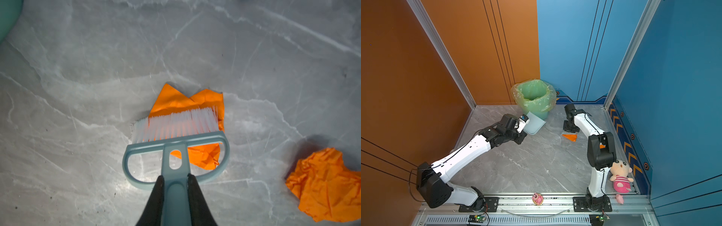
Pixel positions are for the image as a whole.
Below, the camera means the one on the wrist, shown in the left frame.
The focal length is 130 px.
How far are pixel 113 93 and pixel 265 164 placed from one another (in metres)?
0.23

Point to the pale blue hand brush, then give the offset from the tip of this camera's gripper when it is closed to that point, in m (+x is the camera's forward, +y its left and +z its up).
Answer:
(175, 145), offset (0.023, -0.001, 0.020)

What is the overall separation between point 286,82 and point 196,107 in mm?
118

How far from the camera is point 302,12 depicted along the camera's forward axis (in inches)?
5.91

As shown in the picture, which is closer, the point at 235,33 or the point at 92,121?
the point at 235,33

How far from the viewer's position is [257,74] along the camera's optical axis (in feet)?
0.53

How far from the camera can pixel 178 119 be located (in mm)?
152

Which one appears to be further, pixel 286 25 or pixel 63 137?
pixel 63 137

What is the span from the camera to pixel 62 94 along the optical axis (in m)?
0.17

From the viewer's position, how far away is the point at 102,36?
6.32 inches

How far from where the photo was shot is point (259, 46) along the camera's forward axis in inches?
6.18

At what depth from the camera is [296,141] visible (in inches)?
6.81

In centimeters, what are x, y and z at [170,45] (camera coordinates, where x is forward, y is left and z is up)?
(16.0, 0.7, 7.5)

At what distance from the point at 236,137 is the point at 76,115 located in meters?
0.22

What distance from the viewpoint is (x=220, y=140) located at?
11.7 cm

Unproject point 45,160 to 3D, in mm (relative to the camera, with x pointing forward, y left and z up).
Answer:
(187, 193, -71)

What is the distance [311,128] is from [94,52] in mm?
302
